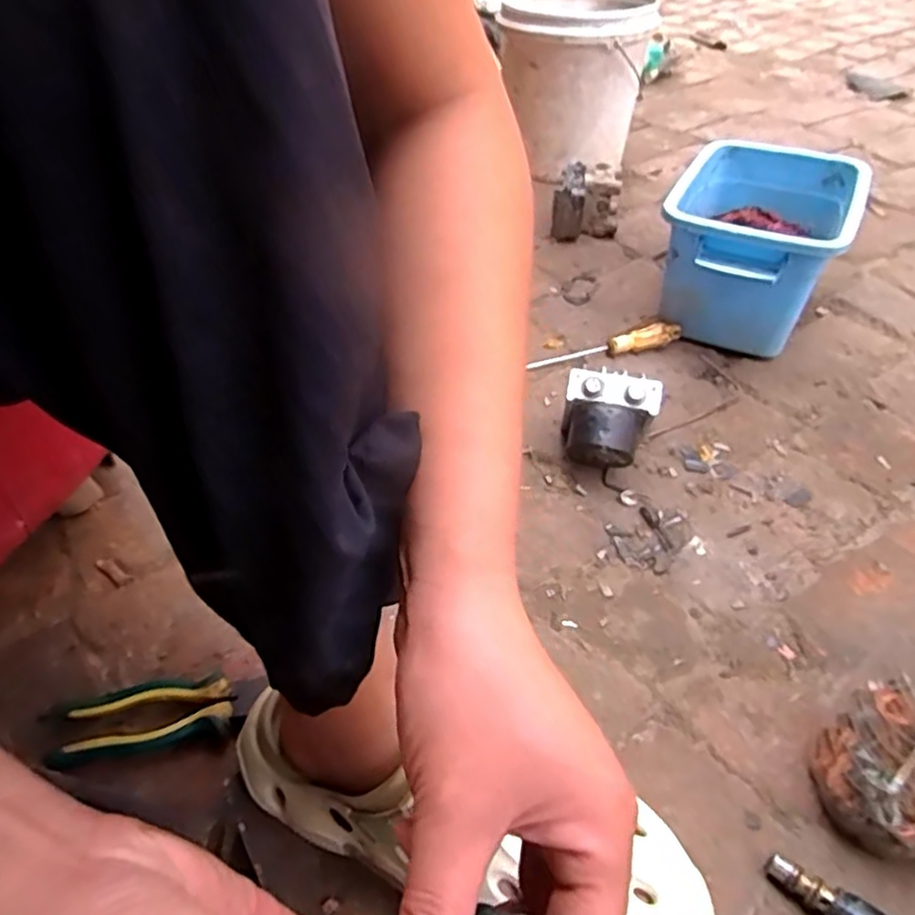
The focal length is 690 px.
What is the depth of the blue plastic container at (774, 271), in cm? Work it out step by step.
Edges: (764, 143), (764, 359)
Real size ≈ 27.4 cm
Size in the image = 359 - 143 = 216 px
Distance = focal length · real size / size in the image = 690 · 27.4 / 216 = 87.5 cm
